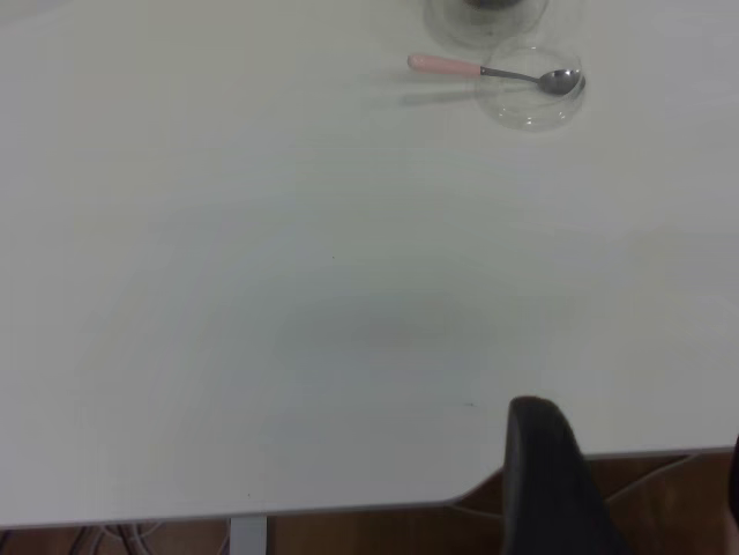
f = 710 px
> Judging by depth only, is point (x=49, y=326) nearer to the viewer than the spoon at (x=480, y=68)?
yes
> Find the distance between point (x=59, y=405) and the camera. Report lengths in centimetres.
48.2 centimetres
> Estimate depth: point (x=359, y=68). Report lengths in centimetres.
60.5 centimetres
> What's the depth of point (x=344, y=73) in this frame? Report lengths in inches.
23.7 inches
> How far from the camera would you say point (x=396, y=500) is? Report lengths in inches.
17.7 inches
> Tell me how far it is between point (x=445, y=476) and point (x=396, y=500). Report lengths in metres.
0.034 metres
